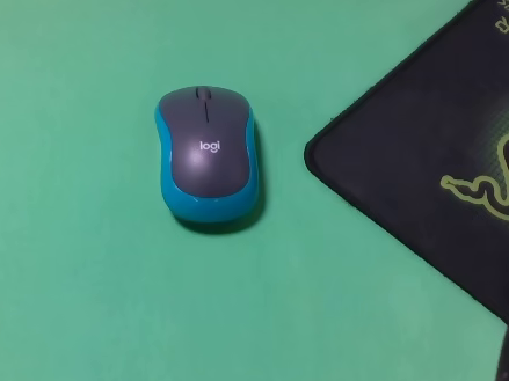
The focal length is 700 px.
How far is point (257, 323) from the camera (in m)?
0.372
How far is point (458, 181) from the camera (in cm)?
41.9
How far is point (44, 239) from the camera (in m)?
0.395
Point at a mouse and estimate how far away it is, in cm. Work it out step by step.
Pixel: (204, 123)
Endpoints: (162, 158), (255, 150)
Apparent size = sqrt((255 - 162)**2 + (158 - 150)**2) = 93 px
Real size ~ 5.3 cm
Depth = focal length * real size / apparent size = 700 * 5.3 / 93 = 39.9 cm
